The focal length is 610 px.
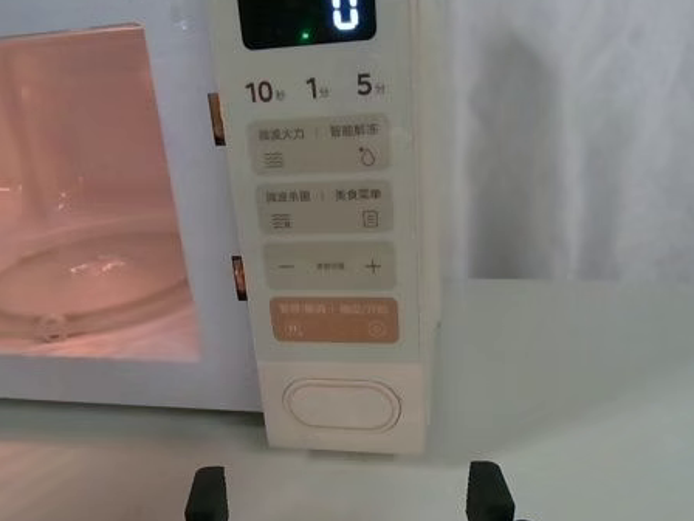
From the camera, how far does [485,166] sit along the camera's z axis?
580mm

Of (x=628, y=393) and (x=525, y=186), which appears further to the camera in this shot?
(x=525, y=186)

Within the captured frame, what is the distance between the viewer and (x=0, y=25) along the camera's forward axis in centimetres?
25.2

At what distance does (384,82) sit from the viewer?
0.237 m

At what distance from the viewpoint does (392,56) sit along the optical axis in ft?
0.764

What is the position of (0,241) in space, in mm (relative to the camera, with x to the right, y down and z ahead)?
(-309, -17, 528)

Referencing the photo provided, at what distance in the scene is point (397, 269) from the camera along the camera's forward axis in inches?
10.37

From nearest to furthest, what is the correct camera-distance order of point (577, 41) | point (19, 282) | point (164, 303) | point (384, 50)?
point (384, 50) < point (164, 303) < point (19, 282) < point (577, 41)

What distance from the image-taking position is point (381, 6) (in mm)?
227

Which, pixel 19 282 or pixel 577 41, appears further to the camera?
pixel 577 41

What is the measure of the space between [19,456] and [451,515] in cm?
24.1

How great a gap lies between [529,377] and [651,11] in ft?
1.093

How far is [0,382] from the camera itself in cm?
36.2

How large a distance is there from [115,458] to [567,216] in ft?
1.460

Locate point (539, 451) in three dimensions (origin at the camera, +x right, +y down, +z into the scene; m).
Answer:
(0.100, 0.099, 0.318)

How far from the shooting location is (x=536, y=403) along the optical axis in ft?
1.171

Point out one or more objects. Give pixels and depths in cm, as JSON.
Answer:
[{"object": "control panel", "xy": [319, 200], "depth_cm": 25.7}, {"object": "plain cream button", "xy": [346, 407], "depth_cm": 29.4}, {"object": "orange rectangular key", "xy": [335, 320], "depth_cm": 27.7}, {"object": "black display", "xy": [305, 10], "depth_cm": 23.1}]

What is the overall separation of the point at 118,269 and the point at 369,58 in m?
0.298
